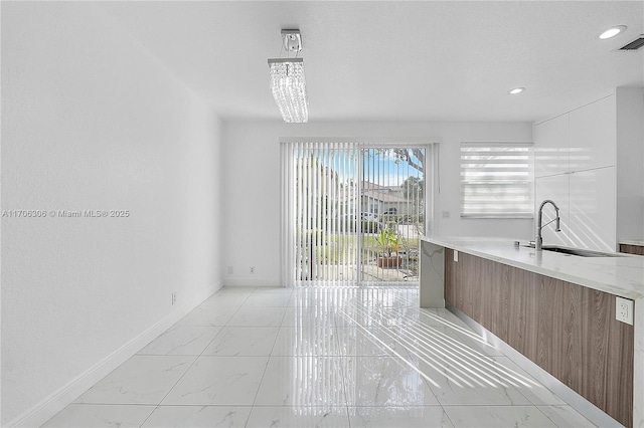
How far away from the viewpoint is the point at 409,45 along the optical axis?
2945 millimetres

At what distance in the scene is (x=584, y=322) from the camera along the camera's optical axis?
1925 millimetres

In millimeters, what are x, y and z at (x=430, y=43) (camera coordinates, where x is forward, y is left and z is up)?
(2910, -895, 1411)

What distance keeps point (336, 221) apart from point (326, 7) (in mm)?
3451

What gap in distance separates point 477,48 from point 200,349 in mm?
3482

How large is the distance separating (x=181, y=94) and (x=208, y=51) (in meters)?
0.96

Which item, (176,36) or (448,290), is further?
(448,290)

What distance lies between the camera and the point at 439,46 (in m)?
2.96

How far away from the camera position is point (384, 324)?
365 centimetres

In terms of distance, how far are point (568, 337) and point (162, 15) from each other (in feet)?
11.1

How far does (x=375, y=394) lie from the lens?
7.40 feet

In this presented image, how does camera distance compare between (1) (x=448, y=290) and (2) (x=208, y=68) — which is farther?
(1) (x=448, y=290)

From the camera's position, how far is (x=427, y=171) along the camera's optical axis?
551 cm

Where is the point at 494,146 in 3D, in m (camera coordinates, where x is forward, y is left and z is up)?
(5.43, -2.66, 1.05)

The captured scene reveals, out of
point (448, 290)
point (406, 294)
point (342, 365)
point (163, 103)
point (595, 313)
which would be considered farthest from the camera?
point (406, 294)

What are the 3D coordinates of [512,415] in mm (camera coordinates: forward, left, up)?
(2020, -1095, -1159)

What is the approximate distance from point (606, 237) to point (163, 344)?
4874 millimetres

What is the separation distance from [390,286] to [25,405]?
450 cm

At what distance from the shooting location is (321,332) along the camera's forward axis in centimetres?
340

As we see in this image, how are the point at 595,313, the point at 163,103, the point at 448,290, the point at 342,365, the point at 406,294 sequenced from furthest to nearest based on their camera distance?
the point at 406,294, the point at 448,290, the point at 163,103, the point at 342,365, the point at 595,313

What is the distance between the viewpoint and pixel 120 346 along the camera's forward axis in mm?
2676

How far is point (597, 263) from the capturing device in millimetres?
2055
